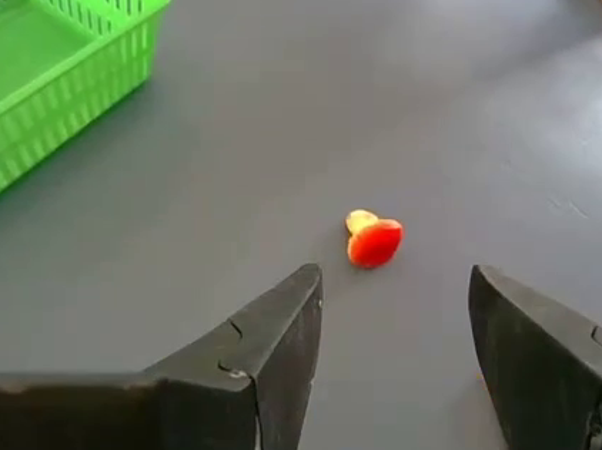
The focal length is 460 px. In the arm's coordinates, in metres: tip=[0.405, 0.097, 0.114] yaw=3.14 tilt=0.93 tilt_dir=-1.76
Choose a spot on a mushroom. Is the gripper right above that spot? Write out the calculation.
Mushroom: at (377, 232)
Going straight down, the gripper lands at: (314, 386)
Error right in the picture ≈ 0.024 m
Error up in the picture ≈ 0.068 m
Picture right, in the arm's axes = (cos(yaw), sin(yaw)) = (cos(3.14), sin(3.14)) = (-1.000, 0.002)
Picture up, in the arm's axes = (-sin(yaw), cos(yaw)) = (-0.002, -1.000)
Move = error right * picture right + error up * picture up = 0.024 * (-1.000, 0.002) + 0.068 * (-0.002, -1.000) = (-0.024, -0.068) m
Goal = tip + move = (0.405, 0.097) + (-0.024, -0.068) = (0.381, 0.029) m
Distance to move = sqrt((-0.024)^2 + (-0.068)^2) = 0.072 m
Lined up (within 0.02 m)? 0.072 >= 0.02, so no
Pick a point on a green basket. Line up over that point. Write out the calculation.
Green basket: at (29, 19)
Going straight down, the gripper lands at: (314, 386)
Error right in the picture ≈ -0.177 m
Error up in the picture ≈ 0.192 m
Picture right, in the arm's axes = (cos(yaw), sin(yaw)) = (cos(3.14), sin(3.14)) = (-1.000, 0.002)
Picture up, in the arm's axes = (-sin(yaw), cos(yaw)) = (-0.002, -1.000)
Move = error right * picture right + error up * picture up = -0.177 * (-1.000, 0.002) + 0.192 * (-0.002, -1.000) = (0.177, -0.192) m
Goal = tip + move = (0.405, 0.097) + (0.177, -0.192) = (0.582, -0.095) m
Distance to move = sqrt(0.177^2 + (-0.192)^2) = 0.261 m
Lined up to begin with (within 0.02 m)? 0.261 >= 0.02, so no
